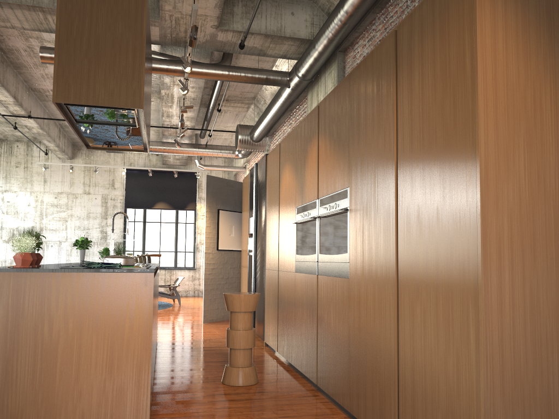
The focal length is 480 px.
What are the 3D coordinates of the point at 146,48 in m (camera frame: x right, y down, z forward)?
(-1.09, -1.45, 3.98)

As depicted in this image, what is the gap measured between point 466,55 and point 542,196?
2.79 feet

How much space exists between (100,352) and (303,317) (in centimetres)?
249

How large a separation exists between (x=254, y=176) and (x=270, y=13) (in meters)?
2.69

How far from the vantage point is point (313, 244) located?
204 inches

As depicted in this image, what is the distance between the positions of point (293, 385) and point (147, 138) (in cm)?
298

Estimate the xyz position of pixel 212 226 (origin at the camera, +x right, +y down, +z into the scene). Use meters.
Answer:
(-1.44, 0.02, 10.35)

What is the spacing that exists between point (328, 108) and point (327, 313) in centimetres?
202

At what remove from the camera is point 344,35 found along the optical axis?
6.14m

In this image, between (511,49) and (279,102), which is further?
(279,102)

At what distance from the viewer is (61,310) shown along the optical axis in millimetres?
3499

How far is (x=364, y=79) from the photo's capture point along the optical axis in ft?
13.0

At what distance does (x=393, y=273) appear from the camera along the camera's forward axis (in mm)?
3363

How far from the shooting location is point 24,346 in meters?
3.43

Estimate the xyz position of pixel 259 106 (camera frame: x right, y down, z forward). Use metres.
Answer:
(-0.50, -2.95, 12.06)

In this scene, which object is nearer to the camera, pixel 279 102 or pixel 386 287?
pixel 386 287

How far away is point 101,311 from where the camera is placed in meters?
3.56

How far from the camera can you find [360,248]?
12.9 feet

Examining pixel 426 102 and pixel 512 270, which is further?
pixel 426 102

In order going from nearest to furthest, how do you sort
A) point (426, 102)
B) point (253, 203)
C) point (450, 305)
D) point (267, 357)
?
1. point (450, 305)
2. point (426, 102)
3. point (267, 357)
4. point (253, 203)

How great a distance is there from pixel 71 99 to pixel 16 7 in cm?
391

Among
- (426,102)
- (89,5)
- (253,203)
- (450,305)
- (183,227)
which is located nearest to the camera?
(450,305)

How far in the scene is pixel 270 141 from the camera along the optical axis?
38.8ft
